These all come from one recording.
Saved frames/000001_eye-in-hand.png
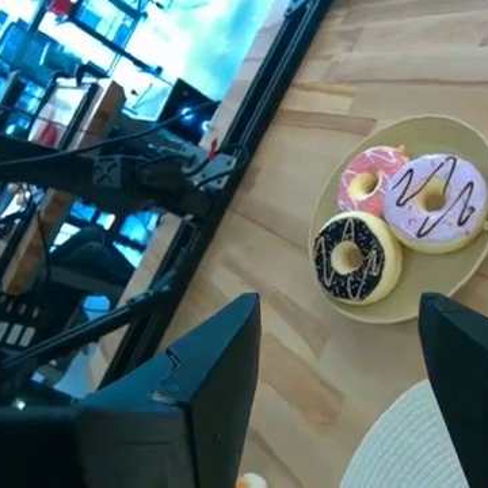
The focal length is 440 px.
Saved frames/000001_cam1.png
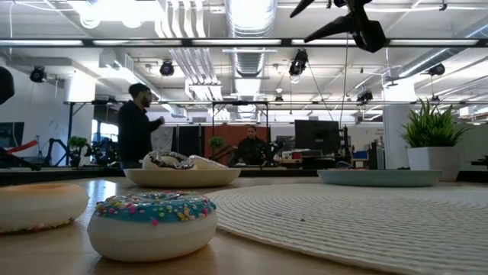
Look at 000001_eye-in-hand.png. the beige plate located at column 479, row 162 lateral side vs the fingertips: Right
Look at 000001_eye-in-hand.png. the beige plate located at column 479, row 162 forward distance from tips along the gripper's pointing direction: 26.0 cm
